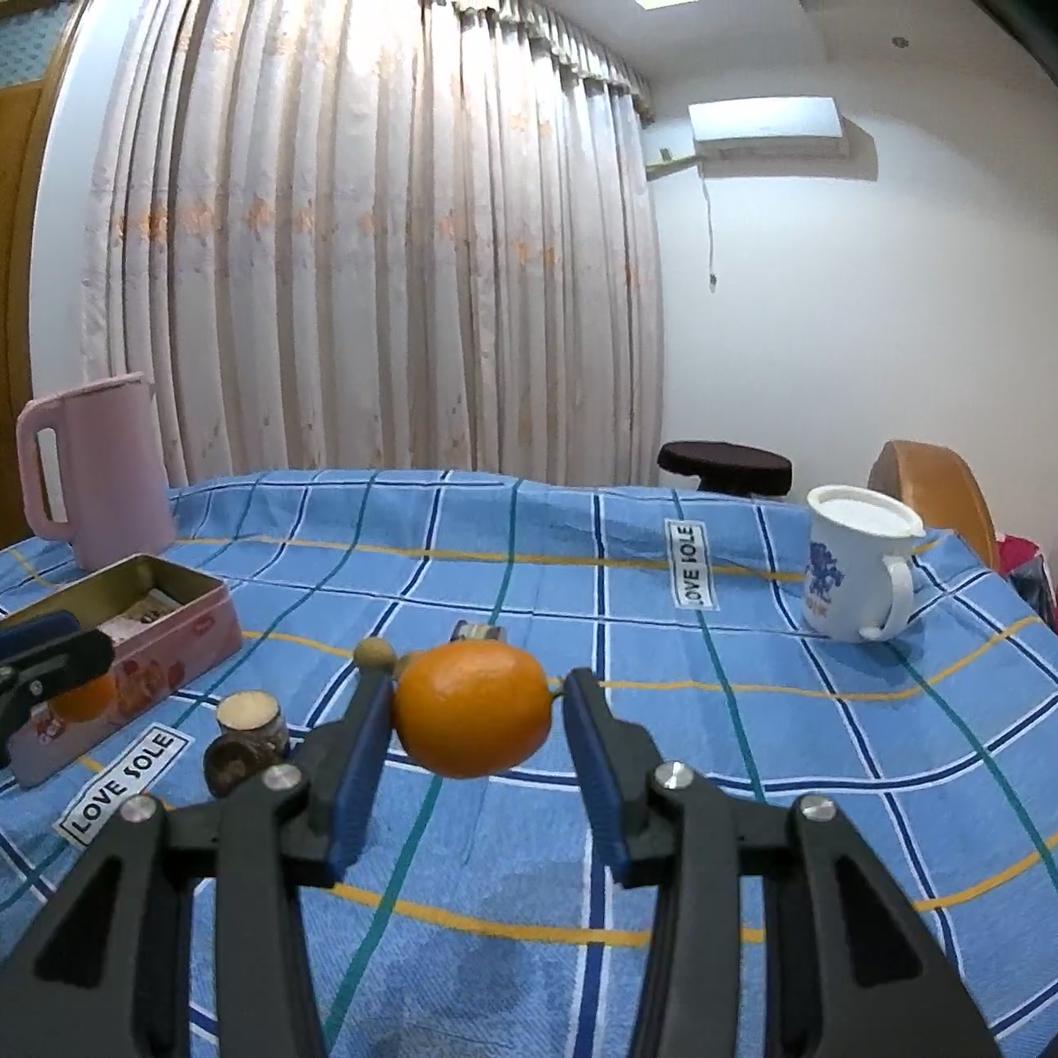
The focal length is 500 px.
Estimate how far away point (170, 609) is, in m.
0.363
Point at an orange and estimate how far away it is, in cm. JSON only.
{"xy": [473, 703], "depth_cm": 10.8}
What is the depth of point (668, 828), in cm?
6.9
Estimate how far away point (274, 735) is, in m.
0.215
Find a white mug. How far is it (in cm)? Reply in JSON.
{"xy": [866, 534], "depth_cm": 25.6}
